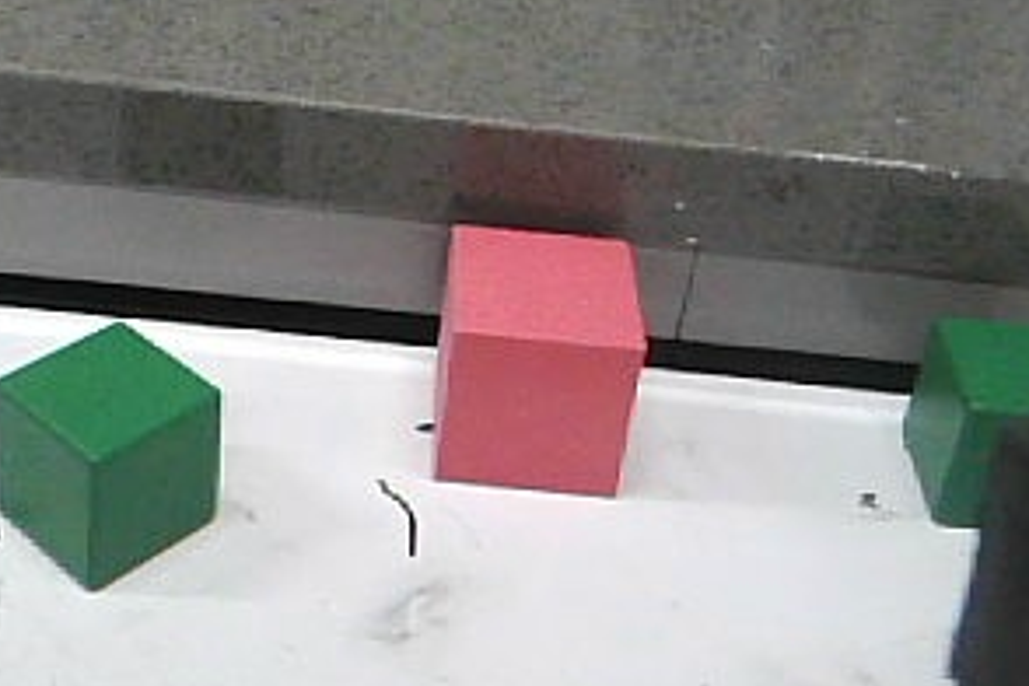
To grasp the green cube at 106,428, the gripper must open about 7.1 cm.
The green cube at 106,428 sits 47.8 cm from the camera.
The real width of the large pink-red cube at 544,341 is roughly 6.0 cm.
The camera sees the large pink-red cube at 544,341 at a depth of 51.7 cm.
